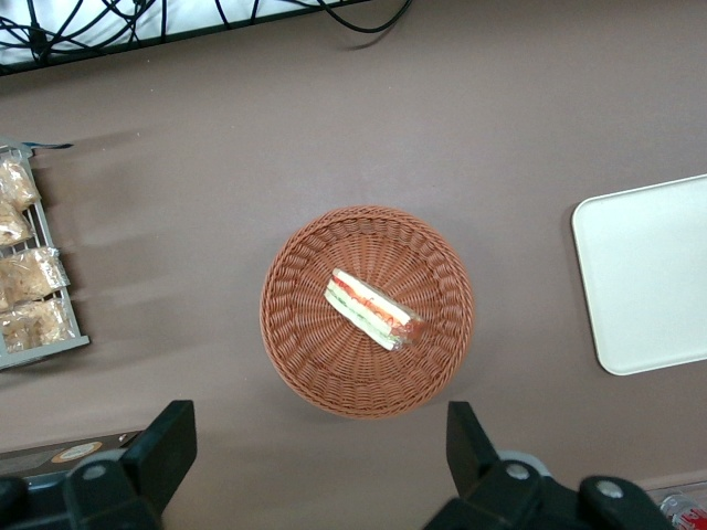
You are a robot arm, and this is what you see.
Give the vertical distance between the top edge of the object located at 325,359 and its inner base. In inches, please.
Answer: ~2in
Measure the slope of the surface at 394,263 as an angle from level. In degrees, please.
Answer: ~1°
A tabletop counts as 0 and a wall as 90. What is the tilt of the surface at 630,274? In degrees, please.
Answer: ~0°
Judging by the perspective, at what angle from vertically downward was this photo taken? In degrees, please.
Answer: ~2°
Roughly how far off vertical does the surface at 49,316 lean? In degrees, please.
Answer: ~73°
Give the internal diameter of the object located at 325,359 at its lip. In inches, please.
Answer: ~11in
